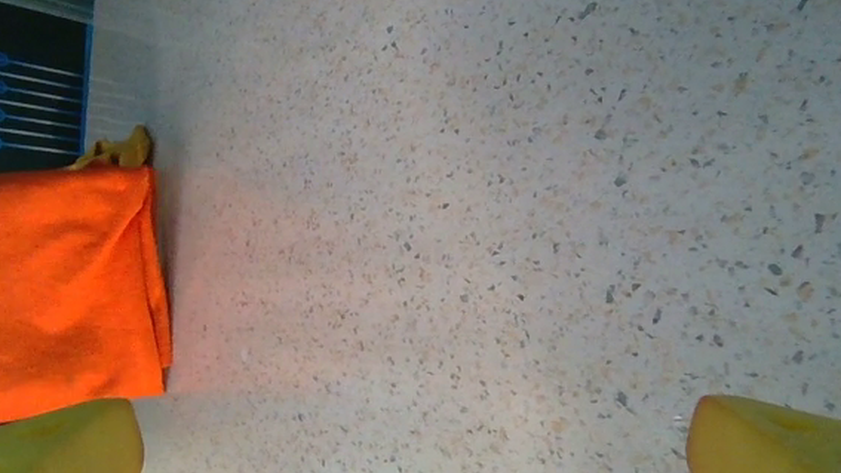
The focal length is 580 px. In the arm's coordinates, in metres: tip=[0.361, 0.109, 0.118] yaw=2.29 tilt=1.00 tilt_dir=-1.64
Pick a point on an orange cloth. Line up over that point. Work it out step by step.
Orange cloth: pixel (48, 303)
Spot straight below the gripper: (691, 376)
Error right in the picture ≈ -0.412 m
Error up in the picture ≈ 0.030 m
Picture right, in the arm's axes = (cos(yaw), sin(yaw)) = (cos(2.29), sin(2.29)) = (-0.659, 0.752)
Picture up, in the arm's axes = (-sin(yaw), cos(yaw)) = (-0.752, -0.659)
Move = error right × picture right + error up × picture up = -0.412 × (-0.659, 0.752) + 0.030 × (-0.752, -0.659) = (0.249, -0.330) m
Target = tip + move = (0.361, 0.109) + (0.249, -0.330) = (0.610, -0.221) m
Length of the move = √(0.249² + (-0.330)²) = 0.413 m
Lined up before the move (within 0.02 m)? 0.413 ≥ 0.02, so no
